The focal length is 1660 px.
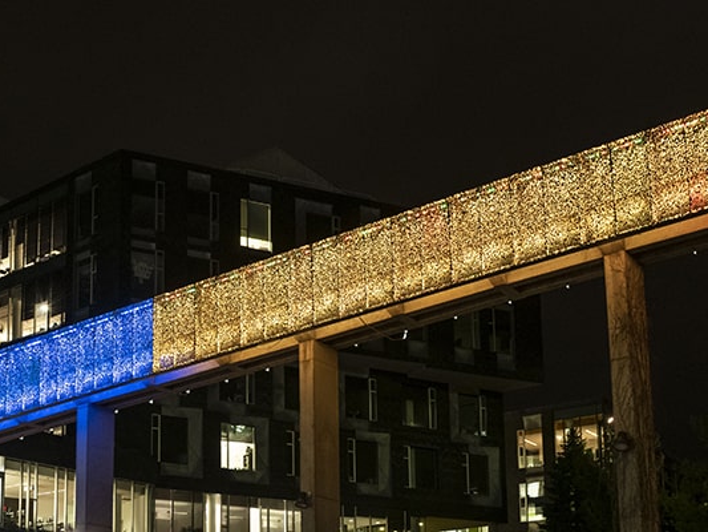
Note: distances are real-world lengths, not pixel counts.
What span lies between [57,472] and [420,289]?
4206 centimetres

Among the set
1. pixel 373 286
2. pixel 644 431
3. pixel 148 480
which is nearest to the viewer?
pixel 644 431

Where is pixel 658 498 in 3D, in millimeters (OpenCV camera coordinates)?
(4213, 3222, 23448)

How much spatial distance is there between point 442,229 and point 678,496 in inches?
1079

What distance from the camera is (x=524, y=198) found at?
1010 inches

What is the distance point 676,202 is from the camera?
78.2 feet

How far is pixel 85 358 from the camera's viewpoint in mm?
32939

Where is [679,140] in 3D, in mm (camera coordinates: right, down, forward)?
(4569, -1769, 23788)

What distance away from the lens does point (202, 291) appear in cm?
3098

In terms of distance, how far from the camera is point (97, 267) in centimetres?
7446

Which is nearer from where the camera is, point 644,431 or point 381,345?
point 644,431

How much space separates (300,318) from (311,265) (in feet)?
3.13

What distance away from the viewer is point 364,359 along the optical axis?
7977 centimetres

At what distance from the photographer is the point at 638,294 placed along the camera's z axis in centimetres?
2444

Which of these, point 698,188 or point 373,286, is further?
point 373,286

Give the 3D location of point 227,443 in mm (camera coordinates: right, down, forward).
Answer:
(-5818, 8184, 76341)

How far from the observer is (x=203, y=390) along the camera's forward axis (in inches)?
3012

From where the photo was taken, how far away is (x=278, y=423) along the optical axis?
78.1 metres

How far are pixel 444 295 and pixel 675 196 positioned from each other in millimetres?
4593

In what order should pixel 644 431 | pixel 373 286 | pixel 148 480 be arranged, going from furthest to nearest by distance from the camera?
pixel 148 480
pixel 373 286
pixel 644 431

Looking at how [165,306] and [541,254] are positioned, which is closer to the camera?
[541,254]

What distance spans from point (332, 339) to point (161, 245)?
153ft

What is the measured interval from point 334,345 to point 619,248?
22.0 feet
